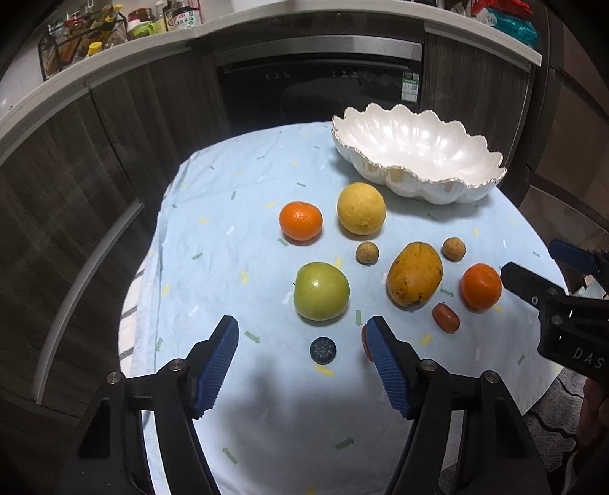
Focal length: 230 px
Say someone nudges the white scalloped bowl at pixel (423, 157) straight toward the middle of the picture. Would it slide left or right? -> Left
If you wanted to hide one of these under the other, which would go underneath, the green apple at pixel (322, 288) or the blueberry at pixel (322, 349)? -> The blueberry
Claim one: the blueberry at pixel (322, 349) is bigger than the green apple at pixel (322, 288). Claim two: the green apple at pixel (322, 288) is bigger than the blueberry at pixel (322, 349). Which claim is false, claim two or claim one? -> Claim one
